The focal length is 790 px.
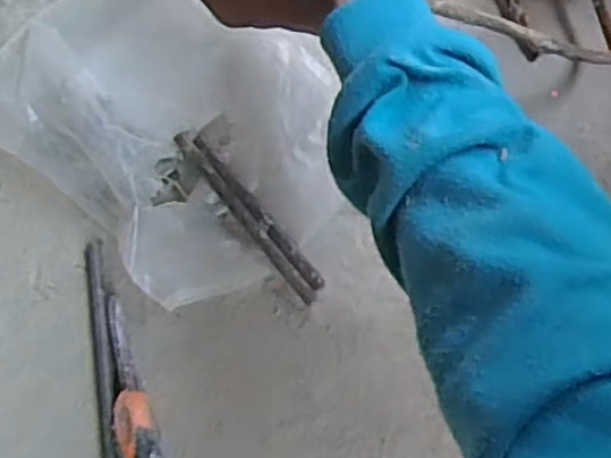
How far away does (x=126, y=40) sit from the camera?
1.484 feet

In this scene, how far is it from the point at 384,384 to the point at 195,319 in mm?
110

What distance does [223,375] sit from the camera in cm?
43.1

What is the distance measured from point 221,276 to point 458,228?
0.613 ft

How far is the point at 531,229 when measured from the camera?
10.23 inches

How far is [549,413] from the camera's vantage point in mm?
224

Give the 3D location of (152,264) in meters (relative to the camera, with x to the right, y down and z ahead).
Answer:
(-0.079, 0.018, 0.412)

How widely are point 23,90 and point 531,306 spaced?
31.0 cm

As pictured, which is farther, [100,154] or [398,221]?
[100,154]

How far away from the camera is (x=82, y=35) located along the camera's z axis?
1.464ft

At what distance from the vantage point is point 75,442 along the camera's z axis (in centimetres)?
42.9

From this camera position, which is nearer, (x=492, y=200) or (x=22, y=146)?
(x=492, y=200)

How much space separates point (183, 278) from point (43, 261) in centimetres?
8.9

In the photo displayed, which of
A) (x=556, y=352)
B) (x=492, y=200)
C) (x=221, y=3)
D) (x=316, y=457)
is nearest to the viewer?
(x=556, y=352)

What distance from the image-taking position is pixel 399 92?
30.0 centimetres

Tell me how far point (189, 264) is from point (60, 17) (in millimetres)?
157

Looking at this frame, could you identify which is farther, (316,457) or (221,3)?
(316,457)

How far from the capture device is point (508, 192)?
0.27 m

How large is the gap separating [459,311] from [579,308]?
1.48 inches

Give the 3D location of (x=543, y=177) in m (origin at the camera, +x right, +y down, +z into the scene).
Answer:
(0.084, -0.018, 0.280)

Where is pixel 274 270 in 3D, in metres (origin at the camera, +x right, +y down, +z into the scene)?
(-0.017, 0.023, 0.444)

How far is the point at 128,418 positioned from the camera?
1.346ft

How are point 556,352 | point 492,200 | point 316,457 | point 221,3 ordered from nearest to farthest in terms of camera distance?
point 556,352 < point 492,200 < point 221,3 < point 316,457
